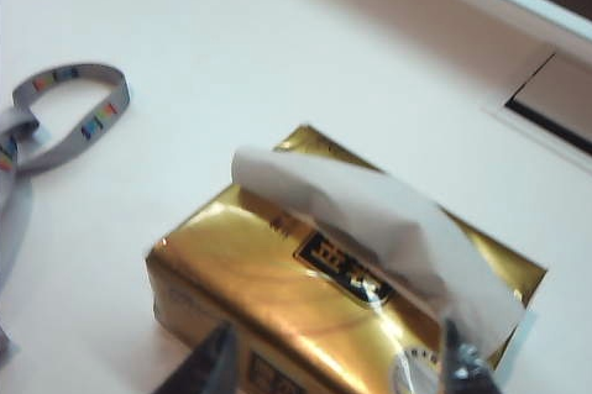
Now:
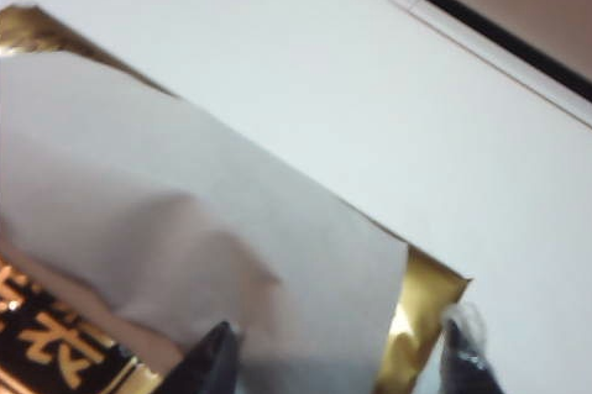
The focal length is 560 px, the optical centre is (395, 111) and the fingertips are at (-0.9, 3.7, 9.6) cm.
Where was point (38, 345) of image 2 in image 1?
[355, 278]
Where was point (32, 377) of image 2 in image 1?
[355, 291]
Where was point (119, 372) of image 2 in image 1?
[388, 292]
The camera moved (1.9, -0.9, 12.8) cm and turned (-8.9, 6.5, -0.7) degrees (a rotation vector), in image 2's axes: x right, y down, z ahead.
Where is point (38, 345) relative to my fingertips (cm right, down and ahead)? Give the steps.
Match in image 1: (355, 278)
Lens distortion: small
Corrected for the turn = (355, 278) rotated by (8.9, -6.5, 0.7) degrees = (291, 188)
Disparity in x = 291 − 38 = 253 px
Pixels from centre = 291 − 395 = -104 px
Depth = (focal length × move right − pixels from centre × move ahead) ÷ disparity = (560 × 1.9 − (-104) × 12.8) ÷ 253 = (1064 − (-1331.2)) ÷ 253 = 2395.2 ÷ 253 = 9.5 cm
Right of the camera = (x − centre x) × depth ÷ focal length = (38 − 395) × 9.5 ÷ 560 = -6.1 cm
Down from the camera = (y − centre y) × depth ÷ focal length = (345 − 111) × 9.5 ÷ 560 = 4.0 cm
Offset = (right, down, depth) − fingertips = (-6.1, 4.0, 9.5) − (-0.9, 3.7, 9.6) = (-5.2, 0.3, -0.1) cm
Would the fingertips close on that exact spot? no
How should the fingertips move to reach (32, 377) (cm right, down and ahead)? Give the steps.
Match in image 1: (355, 291)
Lens distortion: small
Corrected for the turn = (355, 291) rotated by (8.9, -6.5, 0.7) degrees = (291, 200)
Disparity in x = 291 − 32 = 259 px
Pixels from centre = 291 − 395 = -104 px
Depth = (focal length × move right − pixels from centre × move ahead) ÷ disparity = (560 × 1.9 − (-104) × 12.8) ÷ 259 = (1064 − (-1331.2)) ÷ 259 = 2395.2 ÷ 259 = 9.2 cm
Right of the camera = (x − centre x) × depth ÷ focal length = (32 − 395) × 9.2 ÷ 560 = -6.0 cm
Down from the camera = (y − centre y) × depth ÷ focal length = (377 − 111) × 9.2 ÷ 560 = 4.4 cm
Offset = (right, down, depth) − fingertips = (-6.0, 4.4, 9.2) − (-0.9, 3.7, 9.6) = (-5.1, 0.7, -0.4) cm
Would the fingertips close on that exact spot? no
